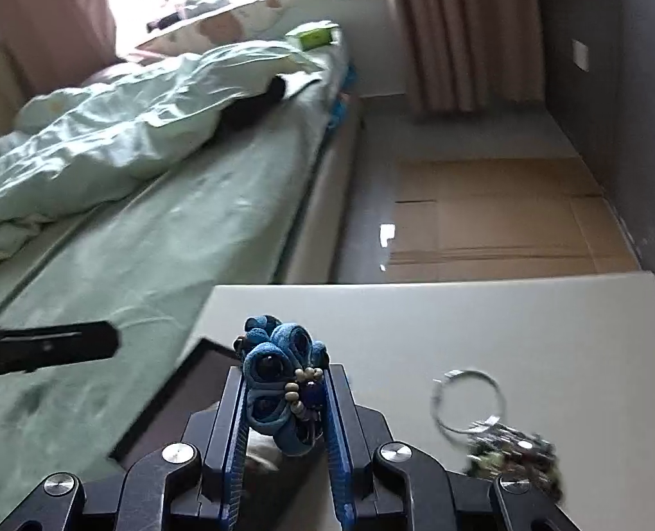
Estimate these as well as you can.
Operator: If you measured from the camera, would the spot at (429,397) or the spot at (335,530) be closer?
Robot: Pretty sure it's the spot at (335,530).
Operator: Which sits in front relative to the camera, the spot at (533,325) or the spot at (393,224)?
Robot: The spot at (533,325), by the look of it.
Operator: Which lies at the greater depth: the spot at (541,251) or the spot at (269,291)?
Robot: Farther: the spot at (541,251)
